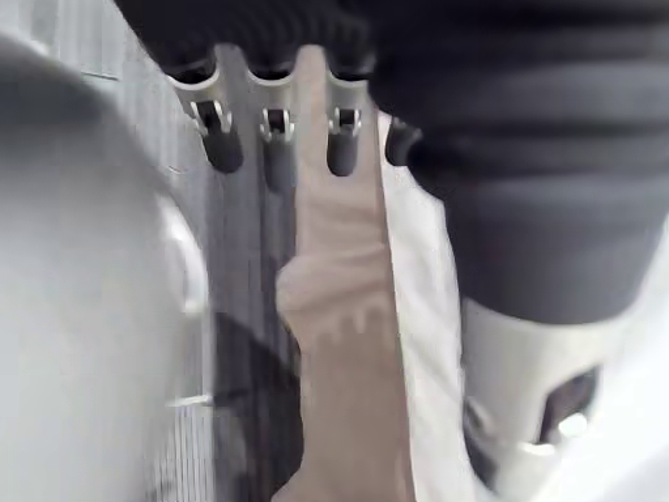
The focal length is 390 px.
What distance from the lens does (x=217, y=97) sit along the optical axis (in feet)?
0.403

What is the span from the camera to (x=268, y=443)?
58.9 cm

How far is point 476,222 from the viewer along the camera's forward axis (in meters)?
0.066

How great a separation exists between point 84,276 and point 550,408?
0.162m

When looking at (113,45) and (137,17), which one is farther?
(113,45)

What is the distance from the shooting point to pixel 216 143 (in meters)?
0.136

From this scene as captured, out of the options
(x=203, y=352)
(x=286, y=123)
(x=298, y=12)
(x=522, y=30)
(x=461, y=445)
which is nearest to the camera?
(x=522, y=30)

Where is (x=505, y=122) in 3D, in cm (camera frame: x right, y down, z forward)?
(2.4, -1.8, 5.7)

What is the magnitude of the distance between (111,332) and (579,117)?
7.17 inches

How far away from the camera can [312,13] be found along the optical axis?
7.1 centimetres

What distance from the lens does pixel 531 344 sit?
6.9 cm

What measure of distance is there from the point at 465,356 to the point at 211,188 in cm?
61.1

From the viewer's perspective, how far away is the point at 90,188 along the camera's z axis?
6.39 inches

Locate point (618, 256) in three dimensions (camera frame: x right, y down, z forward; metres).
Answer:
(0.044, 0.001, 0.063)

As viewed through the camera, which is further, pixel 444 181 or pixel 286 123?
pixel 286 123

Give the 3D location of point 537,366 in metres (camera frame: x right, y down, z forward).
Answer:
(0.035, 0.020, 0.070)

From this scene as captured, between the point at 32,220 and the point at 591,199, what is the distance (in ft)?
0.527

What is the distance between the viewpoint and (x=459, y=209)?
0.221 ft

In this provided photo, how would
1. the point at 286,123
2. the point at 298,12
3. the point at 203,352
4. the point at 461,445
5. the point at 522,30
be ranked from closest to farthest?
the point at 522,30, the point at 298,12, the point at 286,123, the point at 461,445, the point at 203,352

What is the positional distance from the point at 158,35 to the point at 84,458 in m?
0.162

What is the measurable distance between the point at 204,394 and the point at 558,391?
1.866ft

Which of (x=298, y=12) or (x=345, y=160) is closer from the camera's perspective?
(x=298, y=12)

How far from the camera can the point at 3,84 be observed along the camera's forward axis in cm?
13.9
